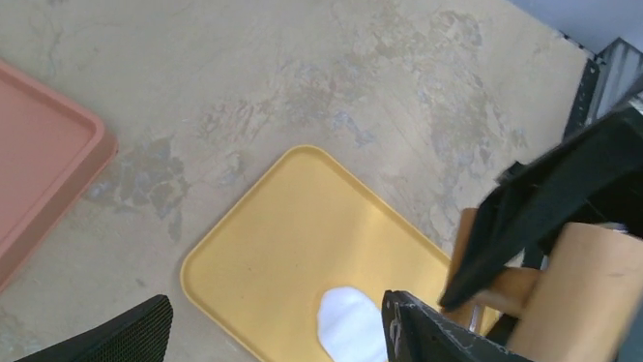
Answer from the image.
- Looking through the camera, which side of the wooden roller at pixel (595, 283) does the white dough sit on, right or left?
- Left.
- Seen by the camera, which item is not farther right, the white dough or the wooden roller?
- The white dough.
- If someone wrongly assumed the wooden roller and the white dough were equally far from the camera, would they underestimate or overestimate how big the white dough is compared with the wooden roller?
- Underestimate.
- Suppose a person claims the white dough is farther from the lens than the wooden roller. Is that person wrong or right?
- Right.
